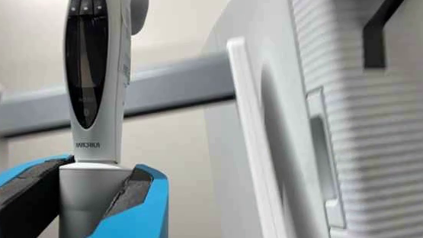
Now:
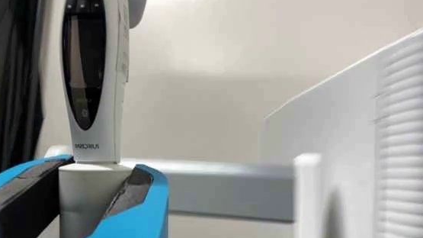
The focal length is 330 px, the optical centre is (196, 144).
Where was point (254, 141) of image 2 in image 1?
hidden
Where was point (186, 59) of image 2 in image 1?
hidden
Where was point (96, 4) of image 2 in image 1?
moved
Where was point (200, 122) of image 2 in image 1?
hidden
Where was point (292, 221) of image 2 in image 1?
[233, 96]
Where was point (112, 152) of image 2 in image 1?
moved
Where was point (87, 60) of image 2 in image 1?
moved
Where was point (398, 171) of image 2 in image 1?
[304, 12]
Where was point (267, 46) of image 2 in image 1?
[189, 11]
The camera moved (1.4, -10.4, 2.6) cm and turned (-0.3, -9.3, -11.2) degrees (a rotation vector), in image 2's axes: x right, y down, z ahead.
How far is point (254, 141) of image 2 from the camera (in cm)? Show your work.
Same point in image 1: hidden, so can't triangulate
Estimated depth ≈ 97.1 cm
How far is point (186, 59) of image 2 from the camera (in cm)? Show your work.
Same point in image 1: hidden, so can't triangulate
Estimated depth ≈ 104.9 cm
